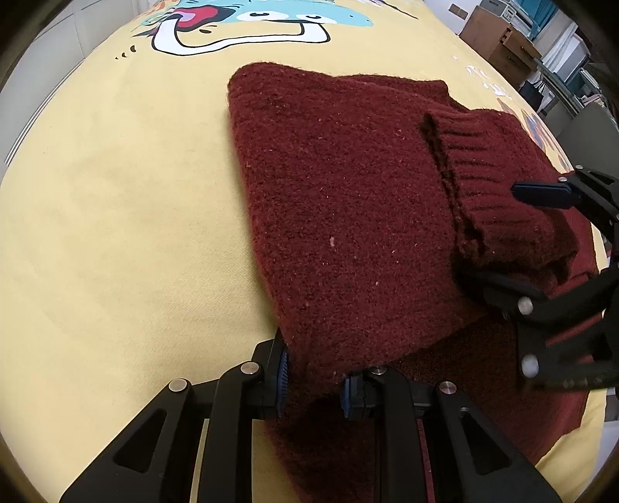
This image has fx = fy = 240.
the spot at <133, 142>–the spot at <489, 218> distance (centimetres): 22.3
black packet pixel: No black packet visible.
